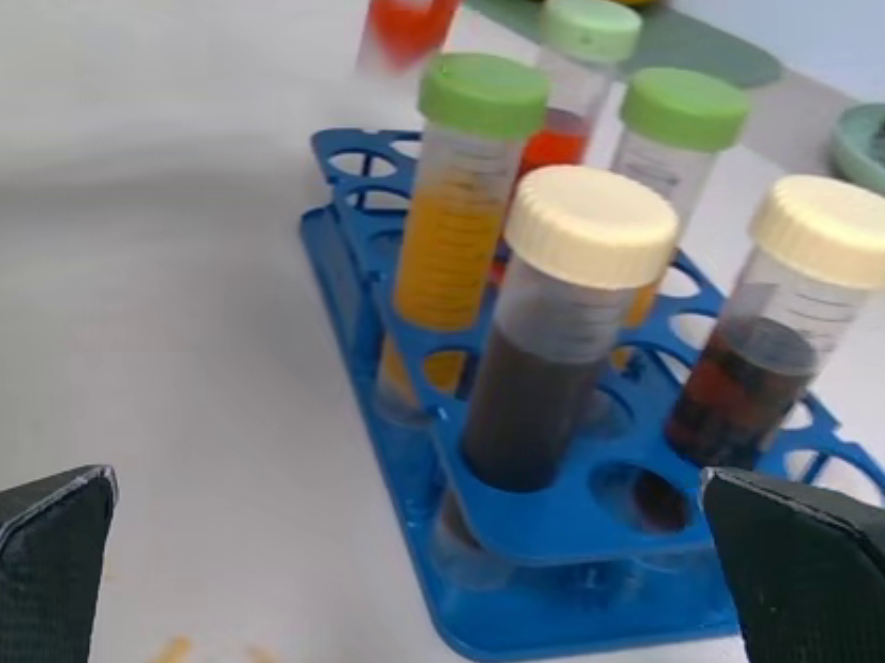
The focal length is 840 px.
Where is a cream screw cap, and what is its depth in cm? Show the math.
Location: (591, 229)
Opposite edges: (515, 204), (672, 252)
Span in pixels = √((672 − 515)² + (252 − 204)²) = 164 px
Physical span ≈ 3.5 cm
Depth = focal length × physical span / span in pixels = 840 × 3.5 / 164 = 17.9 cm
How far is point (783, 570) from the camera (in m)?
0.082
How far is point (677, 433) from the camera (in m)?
0.232
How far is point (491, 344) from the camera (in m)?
0.202
